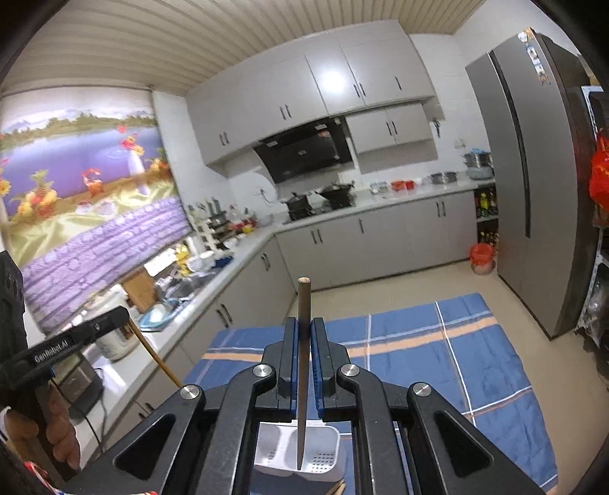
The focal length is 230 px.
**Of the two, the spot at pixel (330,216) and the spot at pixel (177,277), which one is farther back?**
The spot at pixel (330,216)

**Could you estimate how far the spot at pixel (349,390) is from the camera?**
0.2 feet

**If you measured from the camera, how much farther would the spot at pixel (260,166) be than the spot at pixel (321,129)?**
1.7 feet

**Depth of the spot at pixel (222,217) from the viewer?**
6.7 feet

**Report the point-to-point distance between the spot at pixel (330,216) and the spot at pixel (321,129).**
2.9 feet

